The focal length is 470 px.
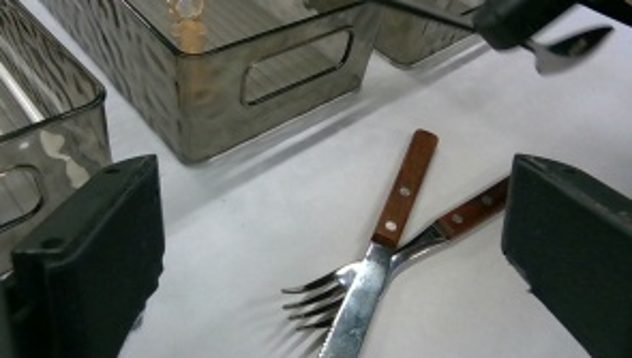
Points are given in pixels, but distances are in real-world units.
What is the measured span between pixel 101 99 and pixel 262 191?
4.14 inches

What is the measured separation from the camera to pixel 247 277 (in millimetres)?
223

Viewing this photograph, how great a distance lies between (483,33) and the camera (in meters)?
0.22

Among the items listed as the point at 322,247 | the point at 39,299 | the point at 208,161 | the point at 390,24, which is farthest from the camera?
the point at 390,24

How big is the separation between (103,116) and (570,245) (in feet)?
0.55

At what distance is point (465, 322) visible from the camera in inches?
8.99

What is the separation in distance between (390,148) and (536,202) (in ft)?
0.69

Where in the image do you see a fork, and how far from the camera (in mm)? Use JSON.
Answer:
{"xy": [470, 209], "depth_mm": 266}

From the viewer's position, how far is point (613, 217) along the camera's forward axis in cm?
7.4

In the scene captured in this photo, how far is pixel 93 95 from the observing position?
7.38 inches

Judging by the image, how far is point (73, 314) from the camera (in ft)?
0.21

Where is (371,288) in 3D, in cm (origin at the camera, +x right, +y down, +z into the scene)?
(2.6, 5.2, 22.9)

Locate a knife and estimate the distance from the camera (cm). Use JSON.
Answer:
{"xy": [358, 303], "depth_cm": 22.2}

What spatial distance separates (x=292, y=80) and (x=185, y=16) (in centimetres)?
11.0

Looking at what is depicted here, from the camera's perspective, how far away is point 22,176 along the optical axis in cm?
23.2

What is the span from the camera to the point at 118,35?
0.25 metres

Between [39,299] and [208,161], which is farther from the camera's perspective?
[208,161]

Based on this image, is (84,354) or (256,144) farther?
(256,144)

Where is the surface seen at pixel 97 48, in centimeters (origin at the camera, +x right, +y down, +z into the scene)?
(-14.1, -8.4, 28.7)
